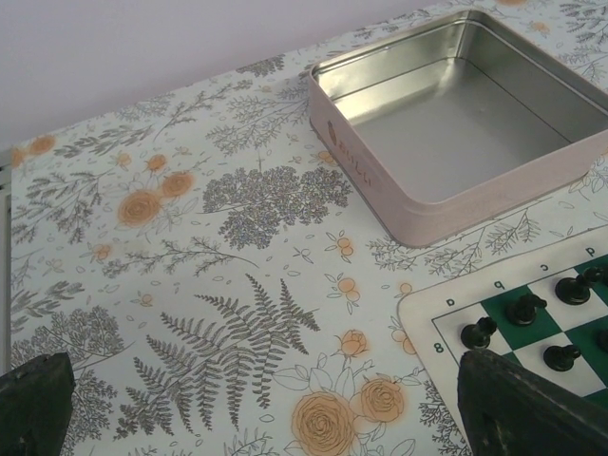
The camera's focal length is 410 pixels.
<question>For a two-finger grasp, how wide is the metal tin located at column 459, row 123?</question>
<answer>About 19.5 cm.</answer>
